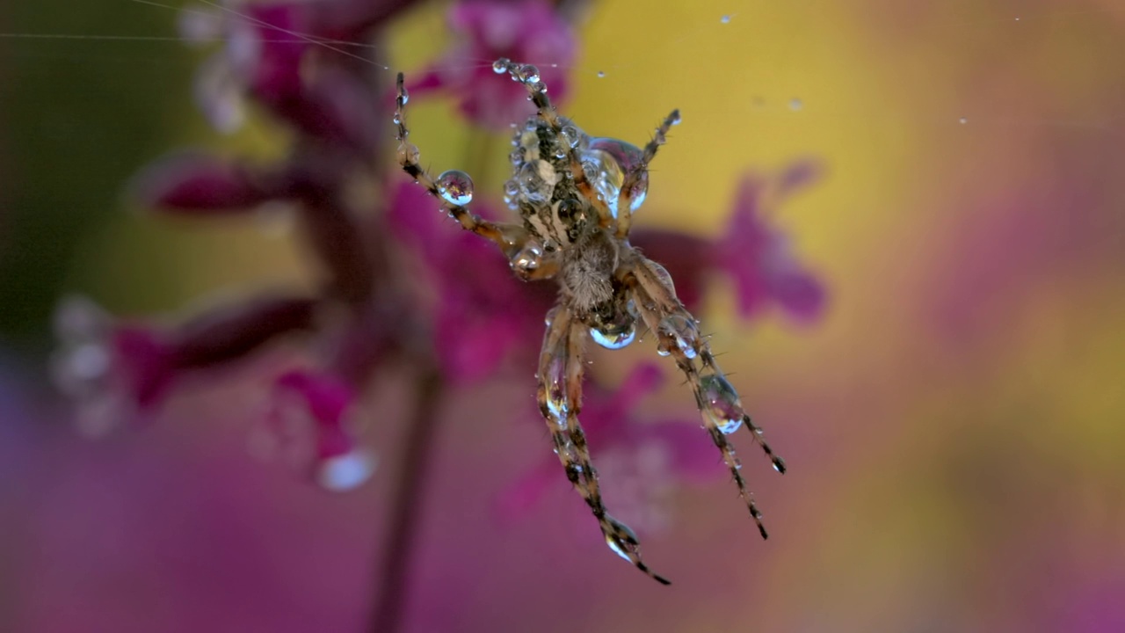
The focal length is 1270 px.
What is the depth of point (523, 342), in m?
0.053
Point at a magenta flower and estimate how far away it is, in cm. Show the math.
Pixel: (153, 353)
Edge pixels: (54, 379), (310, 313)
Span in the image = sqrt((310 - 54)^2 + (379 - 313)^2) = 264 px
Real span ≈ 1.2 cm
Depth = focal length * real span / span in the image = 1270 * 1.2 / 264 = 5.8 cm
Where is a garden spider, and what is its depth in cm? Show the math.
Pixel: (589, 280)
Edge pixels: (494, 63), (764, 536)
Span in the image = sqrt((764 - 494)^2 + (536 - 63)^2) = 545 px
Real span ≈ 1.9 cm
Depth = focal length * real span / span in the image = 1270 * 1.9 / 545 = 4.4 cm
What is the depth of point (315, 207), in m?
0.054
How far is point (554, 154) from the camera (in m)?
0.043
